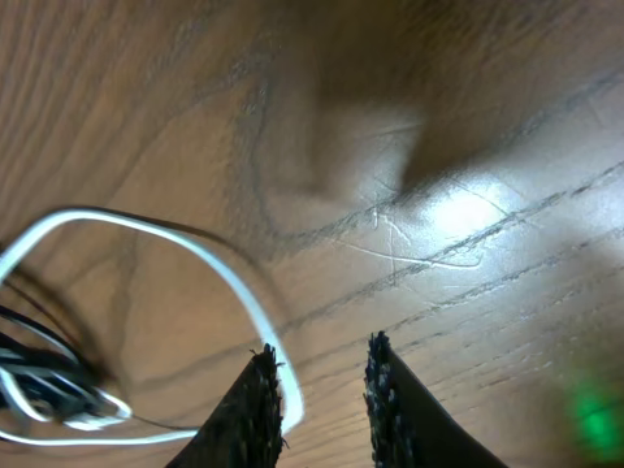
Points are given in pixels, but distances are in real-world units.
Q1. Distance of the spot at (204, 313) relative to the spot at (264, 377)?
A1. 9 centimetres

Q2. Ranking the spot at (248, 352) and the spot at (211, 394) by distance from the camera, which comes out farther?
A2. the spot at (211, 394)

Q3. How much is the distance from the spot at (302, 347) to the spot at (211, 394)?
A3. 7 centimetres

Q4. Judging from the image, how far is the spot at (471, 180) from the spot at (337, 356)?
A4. 9 centimetres

